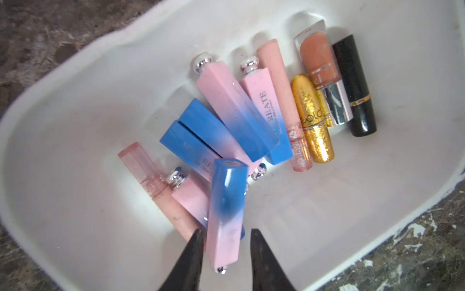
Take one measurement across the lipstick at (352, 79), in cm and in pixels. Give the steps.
Real size ≈ 7.9 cm
Edge pixels: (344, 38), (364, 136)
Size in pixels = √((364 - 344)² + (136 - 38)²) = 100 px
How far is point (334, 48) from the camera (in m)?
0.129
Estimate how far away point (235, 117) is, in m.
0.116
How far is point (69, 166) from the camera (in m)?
0.098
